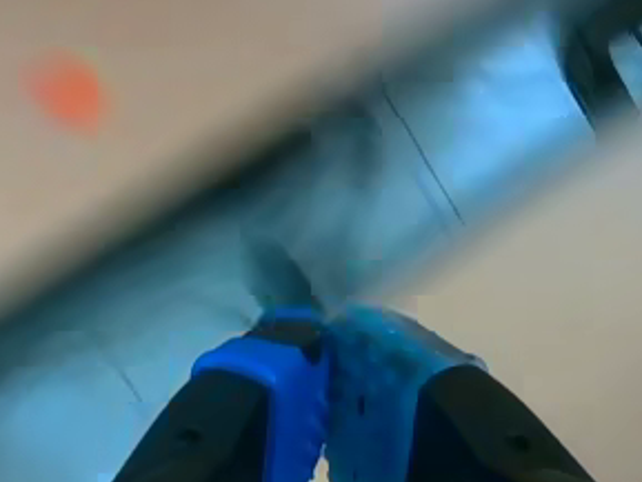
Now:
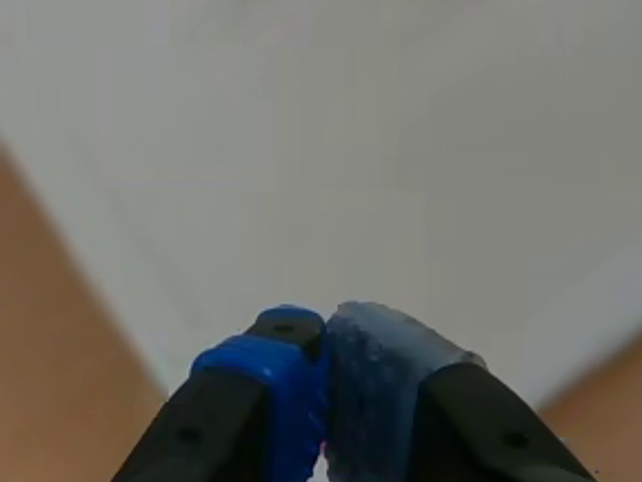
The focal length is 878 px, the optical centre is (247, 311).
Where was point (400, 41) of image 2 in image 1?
out of view
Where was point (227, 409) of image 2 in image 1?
on the gripper
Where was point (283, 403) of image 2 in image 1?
on the gripper
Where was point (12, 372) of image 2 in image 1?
out of view
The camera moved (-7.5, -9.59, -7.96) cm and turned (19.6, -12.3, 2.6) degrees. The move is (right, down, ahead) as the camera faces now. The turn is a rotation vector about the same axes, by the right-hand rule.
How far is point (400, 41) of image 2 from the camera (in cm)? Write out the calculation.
Same point in image 1: out of view, so can't triangulate
Depth by eye ≈ 27.4 cm
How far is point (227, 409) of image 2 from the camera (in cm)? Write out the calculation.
Same point in image 1: it moves with the camera, so can't triangulate
Depth by eye ≈ 9.9 cm
